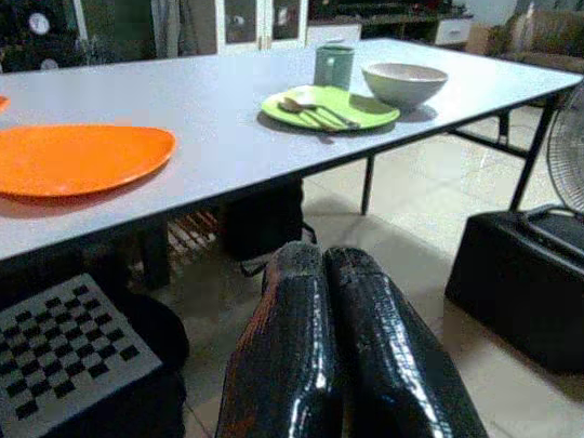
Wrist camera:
Need depth of the surface at 269,138 from the camera.
Answer:
Around 622 mm.
Work out how far the surface at 132,194 is from the camera's viewpoint.
Answer:
Around 471 mm.
What's the camera depth reading for the surface at 27,366?
Answer:
Around 760 mm.
